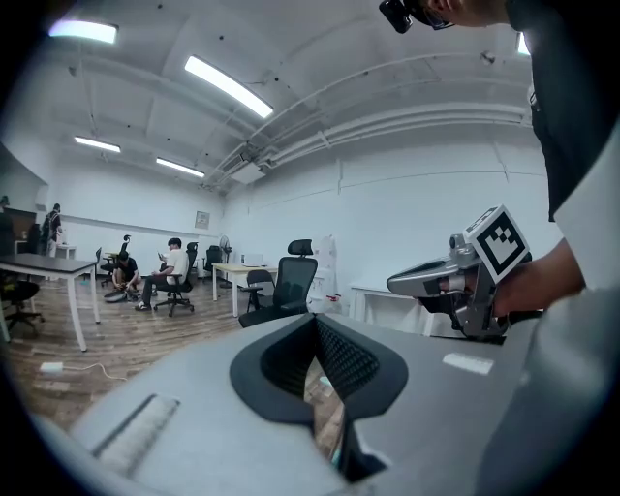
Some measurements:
From the lens, point (401, 138) is about 5.6 ft away.
Between point (279, 288) and point (277, 201), the nearer to the camera turns out to be point (279, 288).
Of point (431, 143) and point (248, 237), the one with the larger depth is point (248, 237).
The depth of point (337, 252) is 7.1 ft.
Point (229, 327) lies at roughly 5.4 ft from the camera.
